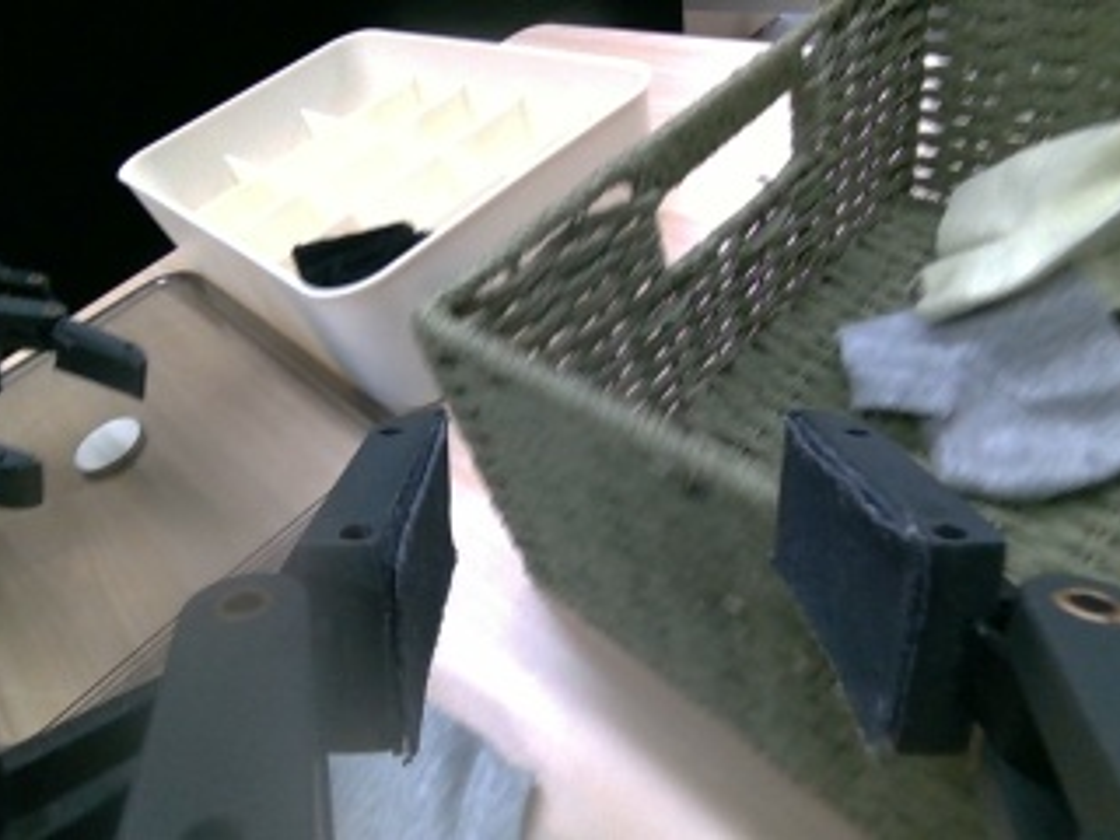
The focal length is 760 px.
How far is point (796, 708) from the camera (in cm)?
17.3
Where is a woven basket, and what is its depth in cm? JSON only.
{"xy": [628, 362], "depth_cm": 25.7}
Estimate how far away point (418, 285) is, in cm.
30.5
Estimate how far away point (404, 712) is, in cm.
7.7
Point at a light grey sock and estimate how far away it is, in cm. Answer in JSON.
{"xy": [1027, 376], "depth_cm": 24.4}
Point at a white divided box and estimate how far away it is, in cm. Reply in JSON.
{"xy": [519, 110], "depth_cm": 44.3}
